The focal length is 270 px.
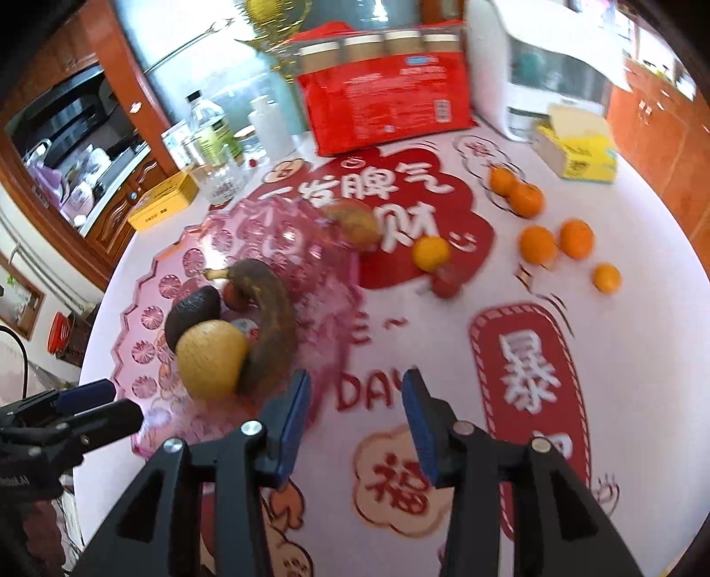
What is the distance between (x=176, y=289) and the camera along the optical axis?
270 mm

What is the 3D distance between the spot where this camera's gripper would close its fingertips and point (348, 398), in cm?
9.2

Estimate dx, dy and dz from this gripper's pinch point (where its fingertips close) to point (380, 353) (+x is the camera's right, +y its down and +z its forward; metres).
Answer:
(0.019, 0.004, 0.097)

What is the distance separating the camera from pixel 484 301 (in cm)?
23.0

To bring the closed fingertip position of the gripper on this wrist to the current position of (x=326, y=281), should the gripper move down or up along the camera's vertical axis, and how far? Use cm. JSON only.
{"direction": "up", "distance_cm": 5.6}

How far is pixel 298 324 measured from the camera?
0.773 feet

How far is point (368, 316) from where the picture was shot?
0.246 m

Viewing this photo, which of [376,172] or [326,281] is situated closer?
[326,281]

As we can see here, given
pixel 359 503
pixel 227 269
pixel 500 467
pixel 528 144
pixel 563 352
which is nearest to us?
pixel 500 467

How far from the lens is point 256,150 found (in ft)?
1.480

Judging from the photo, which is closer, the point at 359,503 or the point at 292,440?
the point at 292,440

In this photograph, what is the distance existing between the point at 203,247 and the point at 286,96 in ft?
1.375

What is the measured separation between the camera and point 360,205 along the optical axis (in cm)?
24.9

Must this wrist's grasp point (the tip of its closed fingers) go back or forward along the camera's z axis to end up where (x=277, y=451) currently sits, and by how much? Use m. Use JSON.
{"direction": "back", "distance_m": 0.059}

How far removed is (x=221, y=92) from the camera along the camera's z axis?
40.3 centimetres

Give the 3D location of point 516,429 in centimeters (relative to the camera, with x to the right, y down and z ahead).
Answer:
(12.6, 9.7, 16.9)

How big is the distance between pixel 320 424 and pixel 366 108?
0.418m

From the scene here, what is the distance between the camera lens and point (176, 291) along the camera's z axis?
27.0cm

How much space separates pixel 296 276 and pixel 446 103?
0.379 meters

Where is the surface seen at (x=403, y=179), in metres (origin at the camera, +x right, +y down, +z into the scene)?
(0.064, -0.172, 0.338)

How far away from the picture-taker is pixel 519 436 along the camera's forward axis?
0.545 feet

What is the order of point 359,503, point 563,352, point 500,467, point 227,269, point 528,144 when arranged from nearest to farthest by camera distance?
point 500,467, point 359,503, point 563,352, point 227,269, point 528,144

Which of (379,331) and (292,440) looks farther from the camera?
(379,331)

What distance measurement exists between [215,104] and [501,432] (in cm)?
72.4

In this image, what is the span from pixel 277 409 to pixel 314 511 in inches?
5.80

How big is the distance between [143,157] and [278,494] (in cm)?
188.0

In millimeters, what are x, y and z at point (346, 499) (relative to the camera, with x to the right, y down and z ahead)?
(-7, 149, 170)
